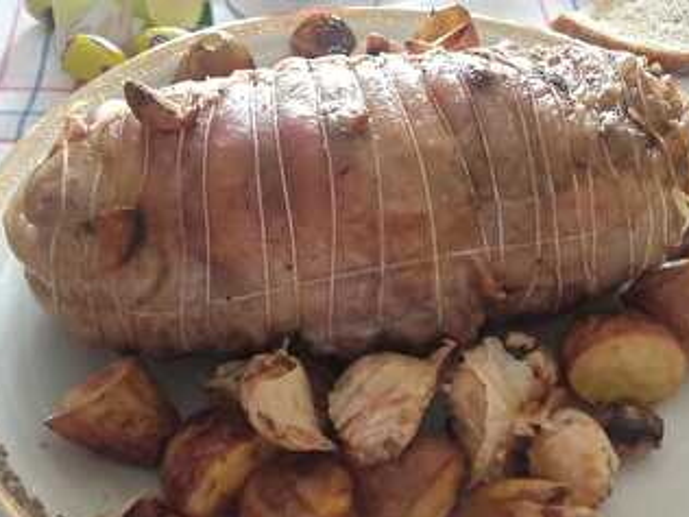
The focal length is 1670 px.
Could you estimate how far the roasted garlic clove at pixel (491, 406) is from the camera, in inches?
around 20.8 in
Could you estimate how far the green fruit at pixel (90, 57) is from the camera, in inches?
around 27.6 in
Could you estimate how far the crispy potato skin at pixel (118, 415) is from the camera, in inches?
around 20.8 in
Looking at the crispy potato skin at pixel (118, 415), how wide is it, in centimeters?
around 3.1 cm
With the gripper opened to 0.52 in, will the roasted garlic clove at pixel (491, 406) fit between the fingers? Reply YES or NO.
NO
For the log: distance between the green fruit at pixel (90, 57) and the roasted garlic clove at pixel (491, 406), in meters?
around 0.270 m
